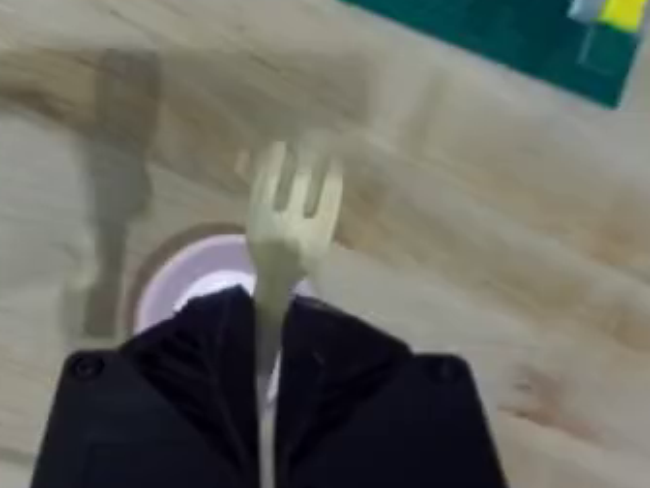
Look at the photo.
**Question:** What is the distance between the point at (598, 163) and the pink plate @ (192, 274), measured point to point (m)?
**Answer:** Approximately 0.217 meters

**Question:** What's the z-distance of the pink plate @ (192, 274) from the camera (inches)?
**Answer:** Approximately 11.4 inches

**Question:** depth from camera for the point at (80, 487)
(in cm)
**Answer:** Approximately 10.9 centimeters

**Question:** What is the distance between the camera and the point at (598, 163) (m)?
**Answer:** Approximately 0.375 meters

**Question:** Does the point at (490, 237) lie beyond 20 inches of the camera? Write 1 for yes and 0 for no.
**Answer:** 0

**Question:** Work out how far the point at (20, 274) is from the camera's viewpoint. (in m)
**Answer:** Approximately 0.271 meters

